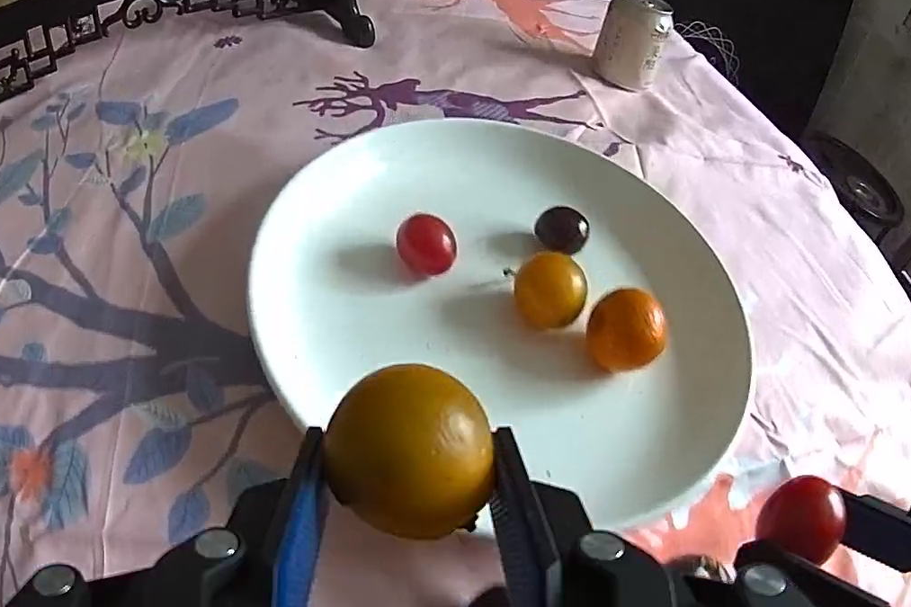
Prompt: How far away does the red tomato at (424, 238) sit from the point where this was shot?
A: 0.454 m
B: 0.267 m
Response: B

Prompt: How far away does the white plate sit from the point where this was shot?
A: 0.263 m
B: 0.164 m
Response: A

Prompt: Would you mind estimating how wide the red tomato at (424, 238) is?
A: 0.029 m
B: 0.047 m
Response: A

